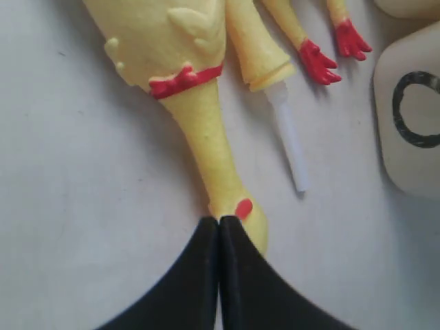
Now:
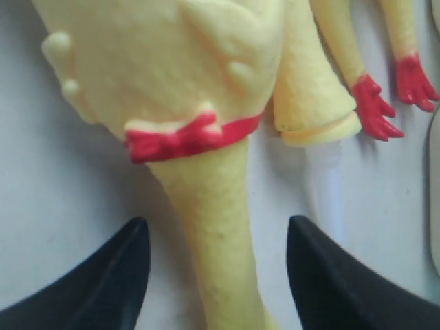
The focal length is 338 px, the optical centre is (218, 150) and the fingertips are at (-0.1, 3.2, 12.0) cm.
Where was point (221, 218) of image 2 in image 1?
[205, 127]
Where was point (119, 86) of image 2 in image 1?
[143, 60]
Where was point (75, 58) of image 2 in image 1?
[121, 49]
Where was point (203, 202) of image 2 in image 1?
[193, 118]
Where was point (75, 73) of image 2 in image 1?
[121, 58]
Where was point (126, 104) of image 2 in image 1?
[148, 69]
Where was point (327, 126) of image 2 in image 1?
[271, 73]
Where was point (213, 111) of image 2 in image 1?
[190, 65]
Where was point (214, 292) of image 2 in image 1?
[207, 171]
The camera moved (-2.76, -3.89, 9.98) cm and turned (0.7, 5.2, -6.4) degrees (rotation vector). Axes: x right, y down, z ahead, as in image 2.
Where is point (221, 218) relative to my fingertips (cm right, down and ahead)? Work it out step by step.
Match in image 1: (205, 127)
Lens distortion: small
With the camera's turn undone = (205, 127) rotated by (-0.7, -5.2, 6.4) degrees = (177, 128)
Disparity in y = 128 − 218 = -90 px
Pixels from centre = 128 − 150 = -22 px
Depth = (focal length × move down − pixels from centre × move ahead) ÷ disparity = (338 × (-3.89) − (-22) × 9.98) ÷ (-90) = (-1314.82 − (-219.56)) ÷ (-90) = -1095.26 ÷ (-90) = 12.2 cm
Right of the camera = (x − centre x) × depth ÷ focal length = (221 − 218) × 12.2 ÷ 338 = 0.1 cm
Down from the camera = (y − centre y) × depth ÷ focal length = (218 − 150) × 12.2 ÷ 338 = 2.5 cm
From the fingertips = (right, down, depth) − fingertips = (0.1, 2.5, 12.2) − (-0.1, 3.2, 12.0) = (0.2, -0.7, 0.2) cm
Between the fingers? yes
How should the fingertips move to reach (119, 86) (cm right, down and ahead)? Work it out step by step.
Match in image 1: (143, 60)
Lens distortion: small
With the camera's turn undone = (143, 60) rotated by (-0.7, -5.2, 6.4) degrees = (121, 53)
Disparity in y = 53 − 86 = -33 px
Pixels from centre = 53 − 150 = -97 px
Depth = (focal length × move down − pixels from centre × move ahead) ÷ disparity = (338 × (-3.89) − (-97) × 9.98) ÷ (-33) = (-1314.82 − (-968.06)) ÷ (-33) = -346.76 ÷ (-33) = 10.5 cm
Right of the camera = (x − centre x) × depth ÷ focal length = (119 − 218) × 10.5 ÷ 338 = -3.1 cm
Down from the camera = (y − centre y) × depth ÷ focal length = (86 − 150) × 10.5 ÷ 338 = -2.0 cm
From the fingertips = (right, down, depth) − fingertips = (-3.1, -2.0, 10.5) − (-0.1, 3.2, 12.0) = (-3.0, -5.2, -1.5) cm
Between the fingers? no
